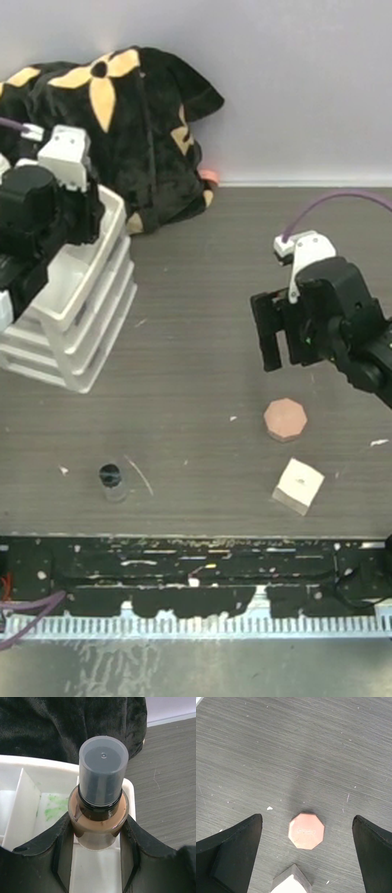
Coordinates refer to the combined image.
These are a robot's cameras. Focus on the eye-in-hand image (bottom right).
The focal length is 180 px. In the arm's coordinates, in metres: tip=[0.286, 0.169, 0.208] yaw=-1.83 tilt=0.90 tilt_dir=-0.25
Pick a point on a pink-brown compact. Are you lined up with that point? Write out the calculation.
Pink-brown compact: at (306, 831)
Where the gripper would land if it went straight down: (308, 809)
Offset right in the image ≈ -0.006 m
Offset up in the image ≈ -0.038 m
Image right, in the arm's axes = (cos(yaw), sin(yaw)) = (cos(-1.83), sin(-1.83)) = (-0.256, -0.967)
Image up, in the arm's axes = (-sin(yaw), cos(yaw)) = (0.967, -0.256)
Move = offset right × image right + offset up × image up = -0.006 × (-0.256, -0.967) + (-0.038) × (0.967, -0.256) = (-0.035, 0.016) m
Goal = tip + move = (0.286, 0.169) + (-0.035, 0.016) = (0.251, 0.185) m
Distance to move = √((-0.035)² + 0.016²) = 0.038 m
Lined up (within 0.02 m)? 0.038 ≥ 0.02, so no
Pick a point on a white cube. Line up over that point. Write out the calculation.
White cube: at (291, 885)
Where the gripper would land if it went straight down: (308, 809)
Offset right in the image ≈ -0.029 m
Offset up in the image ≈ -0.128 m
Image right, in the arm's axes = (cos(yaw), sin(yaw)) = (cos(-1.83), sin(-1.83)) = (-0.256, -0.967)
Image up, in the arm's axes = (-sin(yaw), cos(yaw)) = (0.967, -0.256)
Move = offset right × image right + offset up × image up = -0.029 × (-0.256, -0.967) + (-0.128) × (0.967, -0.256) = (-0.116, 0.061) m
Goal = tip + move = (0.286, 0.169) + (-0.116, 0.061) = (0.170, 0.230) m
Distance to move = √((-0.116)² + 0.061²) = 0.131 m
Lined up before the move (within 0.02 m)? 0.131 ≥ 0.02, so no
